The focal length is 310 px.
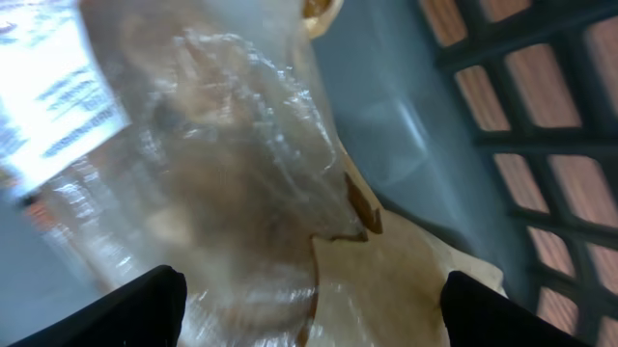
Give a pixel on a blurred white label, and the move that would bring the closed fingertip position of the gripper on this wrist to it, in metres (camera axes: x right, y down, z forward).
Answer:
(53, 92), offset (-0.071, -0.057, -0.008)

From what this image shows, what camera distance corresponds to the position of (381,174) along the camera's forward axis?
0.125 m

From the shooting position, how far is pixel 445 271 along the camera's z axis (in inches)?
4.34

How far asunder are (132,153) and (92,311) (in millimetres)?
48

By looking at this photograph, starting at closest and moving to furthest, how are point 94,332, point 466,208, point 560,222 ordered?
point 94,332, point 560,222, point 466,208

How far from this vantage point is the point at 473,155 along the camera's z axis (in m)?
0.124

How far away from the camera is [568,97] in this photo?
0.080 metres

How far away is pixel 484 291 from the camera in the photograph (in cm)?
7.7

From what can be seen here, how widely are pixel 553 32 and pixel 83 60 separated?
12.2cm

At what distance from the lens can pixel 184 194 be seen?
10.0 centimetres

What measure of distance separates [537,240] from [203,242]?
12.4cm

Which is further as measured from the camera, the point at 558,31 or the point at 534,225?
the point at 534,225

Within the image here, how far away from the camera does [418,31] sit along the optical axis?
0.111m

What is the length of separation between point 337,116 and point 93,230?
0.092 metres

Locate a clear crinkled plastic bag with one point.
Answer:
[222, 183]

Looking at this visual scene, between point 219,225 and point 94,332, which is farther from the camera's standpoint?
point 219,225

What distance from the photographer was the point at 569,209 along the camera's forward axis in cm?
10.0

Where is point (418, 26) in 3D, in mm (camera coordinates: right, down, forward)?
(38, -52, 110)

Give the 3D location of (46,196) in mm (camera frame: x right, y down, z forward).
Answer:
(-82, 7, 97)
